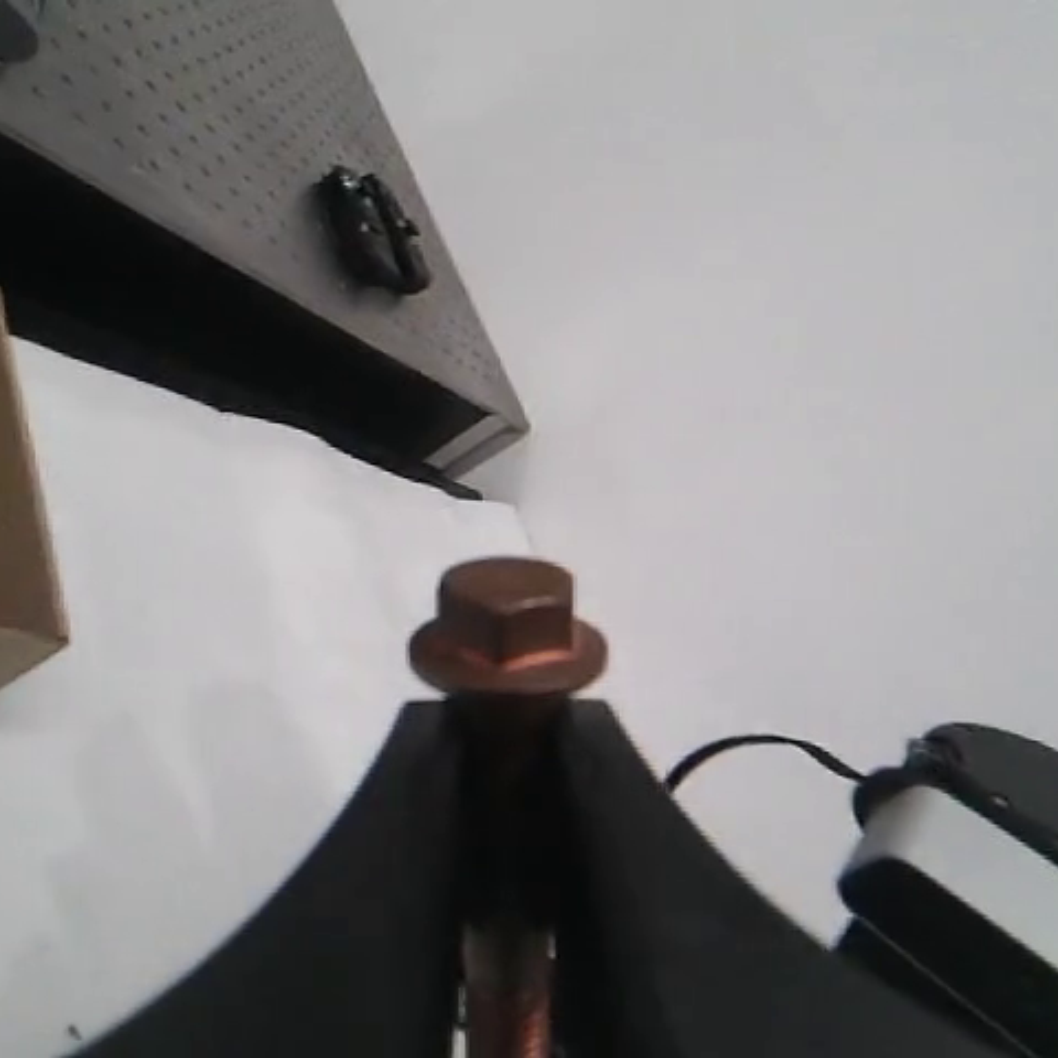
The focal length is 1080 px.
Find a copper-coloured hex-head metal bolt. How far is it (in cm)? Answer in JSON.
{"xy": [505, 638], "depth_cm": 9.8}
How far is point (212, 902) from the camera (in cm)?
41.1
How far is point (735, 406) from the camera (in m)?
0.874
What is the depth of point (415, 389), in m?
0.790
